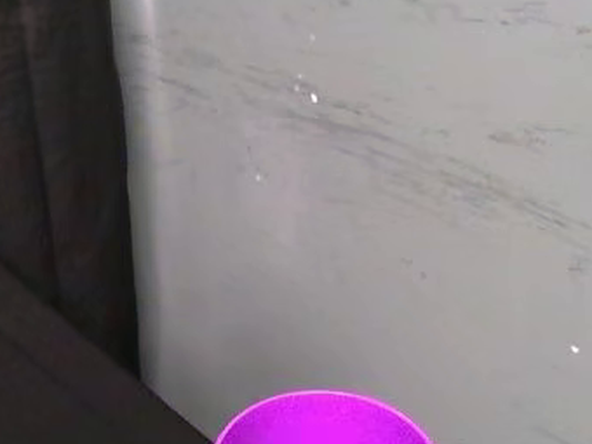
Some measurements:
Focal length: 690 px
nearest pick (the surface at (316, 173), the surface at (211, 418)): the surface at (316, 173)
d_depth(the surface at (46, 180), the surface at (326, 9)): 17.1 centimeters
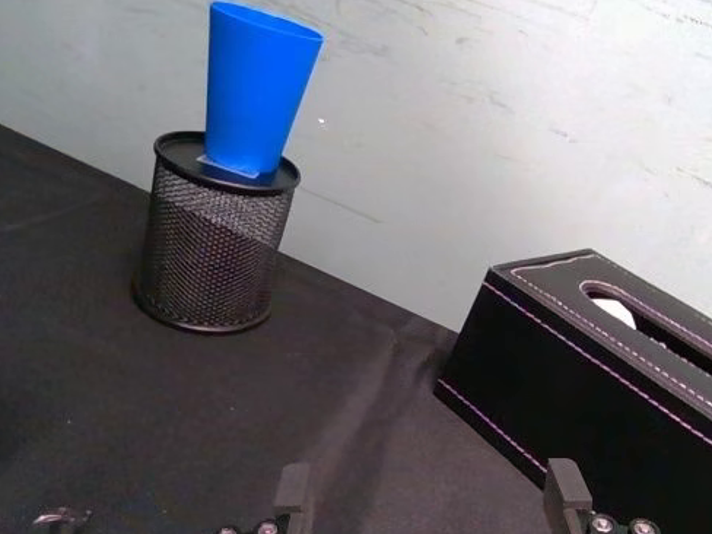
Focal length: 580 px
nearest pick (the surface at (601, 423), the surface at (422, 352)): the surface at (601, 423)
d_depth(the surface at (19, 79), the surface at (649, 387)): 61.4 centimeters
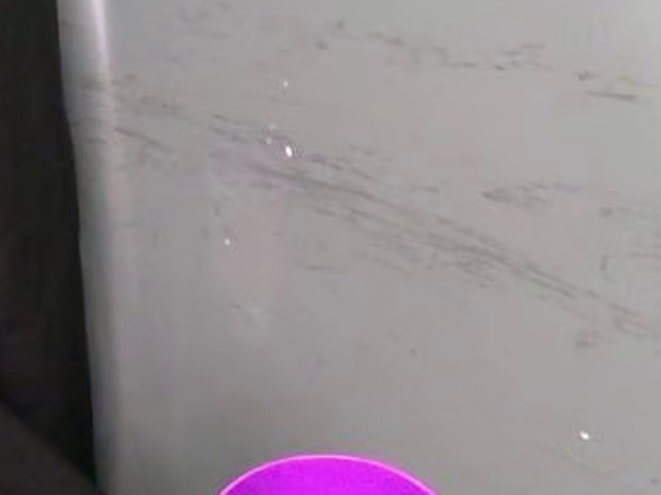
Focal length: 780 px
nearest pick (the surface at (156, 144), the surface at (545, 263)): the surface at (545, 263)
